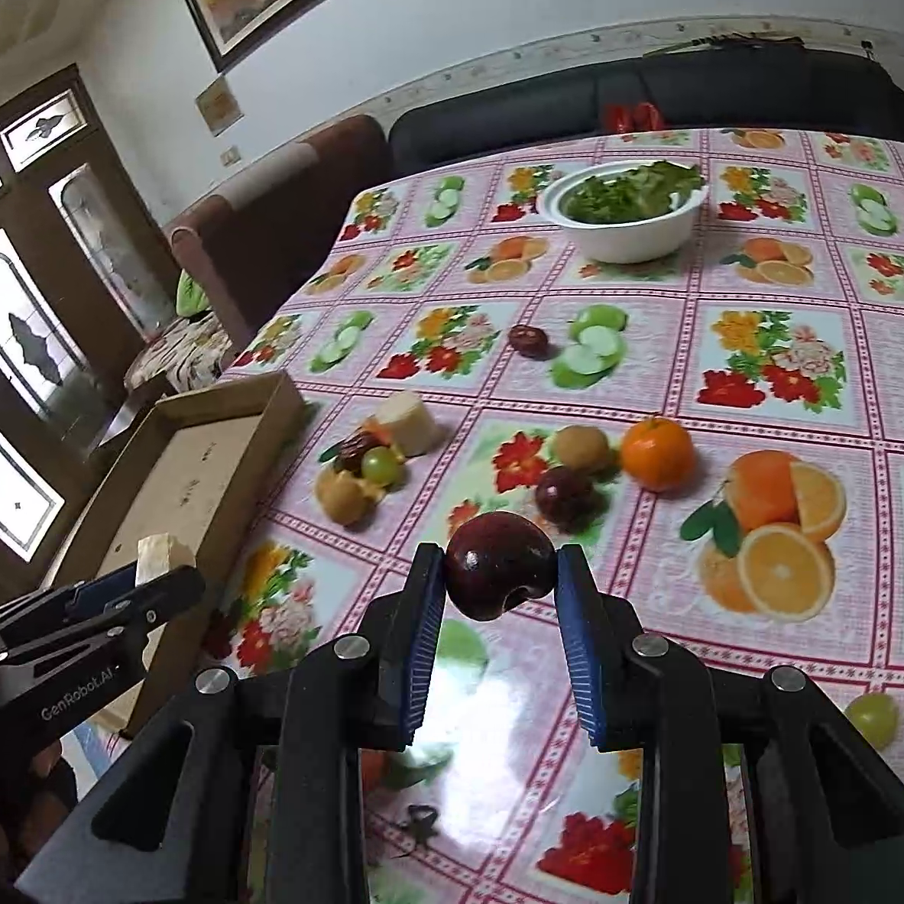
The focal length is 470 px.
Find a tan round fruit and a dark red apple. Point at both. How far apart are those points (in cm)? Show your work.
Tan round fruit: at (341, 497), depth: about 26.4 cm
Dark red apple: at (498, 565), depth: about 10.7 cm
Difference in the image plane: about 9.1 cm
Depth difference = 26.4 - 10.7 = 15.7 cm
Total distance = sqrt(difference in the image plane^2 + depth difference^2) = sqrt(9.1^2 + 15.7^2) = 18.1 cm
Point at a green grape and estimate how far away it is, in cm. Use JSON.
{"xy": [382, 468], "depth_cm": 27.8}
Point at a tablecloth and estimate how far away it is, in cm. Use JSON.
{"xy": [827, 385], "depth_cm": 22.5}
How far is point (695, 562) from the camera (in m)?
0.192
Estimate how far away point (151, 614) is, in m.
0.148
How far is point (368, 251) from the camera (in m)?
0.562
